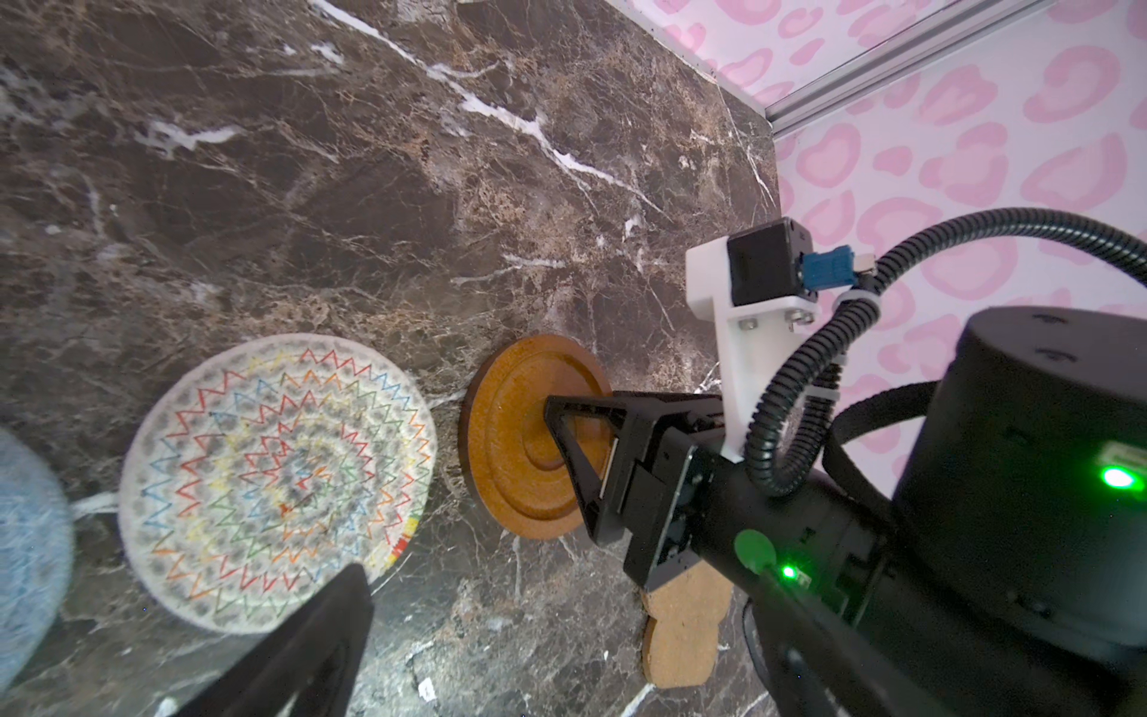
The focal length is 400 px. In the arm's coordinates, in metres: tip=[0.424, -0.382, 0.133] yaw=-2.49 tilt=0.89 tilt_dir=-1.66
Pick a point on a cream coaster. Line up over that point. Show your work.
Cream coaster: at (273, 478)
Going straight down, the gripper lands at: (391, 511)
Gap right in the image ≈ -0.044 m
Gap up in the image ≈ 0.018 m
Image right, in the arm's axes = (cos(yaw), sin(yaw)) = (cos(-2.49), sin(-2.49)) = (-0.795, -0.606)
Image up, in the arm's axes = (-sin(yaw), cos(yaw)) = (0.606, -0.795)
Move = gap right × image right + gap up × image up = -0.044 × (-0.795, -0.606) + 0.018 × (0.606, -0.795) = (0.046, 0.012) m
Goal = tip + move = (0.424, -0.382) + (0.046, 0.012) = (0.470, -0.370) m
Length of the move = √(0.046² + 0.012²) = 0.048 m
Lined up to begin with (within 0.02 m)? 0.048 ≥ 0.02, so no
